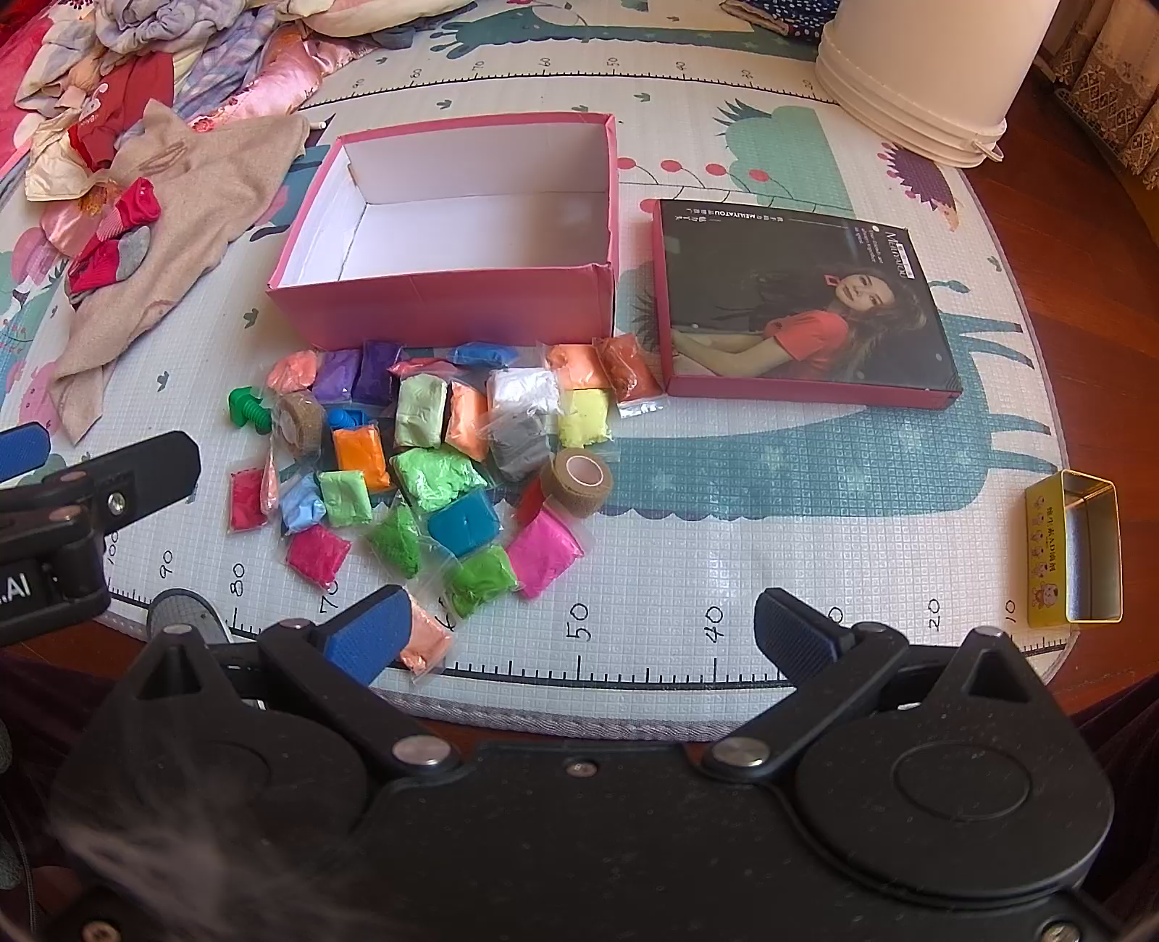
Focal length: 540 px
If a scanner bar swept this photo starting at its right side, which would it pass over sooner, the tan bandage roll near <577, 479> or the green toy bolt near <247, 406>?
the tan bandage roll
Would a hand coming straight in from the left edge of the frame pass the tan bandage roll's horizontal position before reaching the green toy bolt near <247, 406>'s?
no
